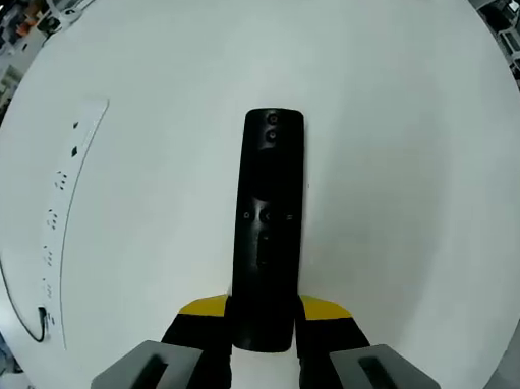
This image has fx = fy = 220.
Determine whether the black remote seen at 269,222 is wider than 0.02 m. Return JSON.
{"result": true}
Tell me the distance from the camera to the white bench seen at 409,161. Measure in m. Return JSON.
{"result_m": 0.137}
